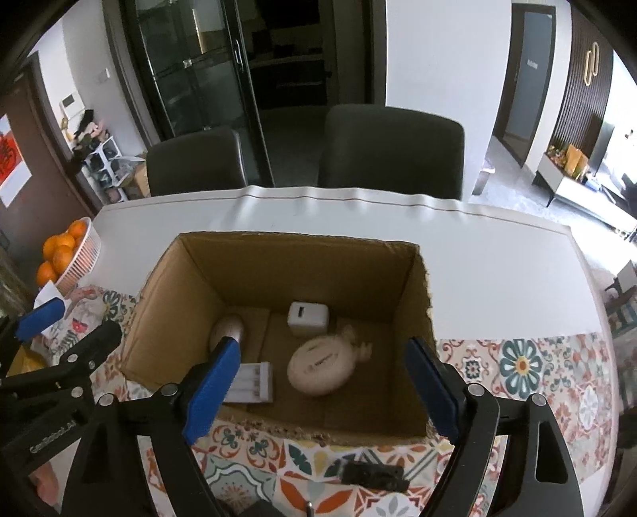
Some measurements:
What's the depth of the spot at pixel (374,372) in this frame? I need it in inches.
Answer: 10.6
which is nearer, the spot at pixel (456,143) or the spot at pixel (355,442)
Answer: spot at pixel (355,442)
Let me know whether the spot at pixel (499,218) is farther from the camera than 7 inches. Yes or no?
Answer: yes
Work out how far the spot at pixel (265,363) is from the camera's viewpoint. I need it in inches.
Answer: 10.5
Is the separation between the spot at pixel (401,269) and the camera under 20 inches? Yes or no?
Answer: yes
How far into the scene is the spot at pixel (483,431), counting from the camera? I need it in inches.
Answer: 2.0
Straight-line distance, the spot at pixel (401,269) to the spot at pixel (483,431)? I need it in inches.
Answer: 6.6
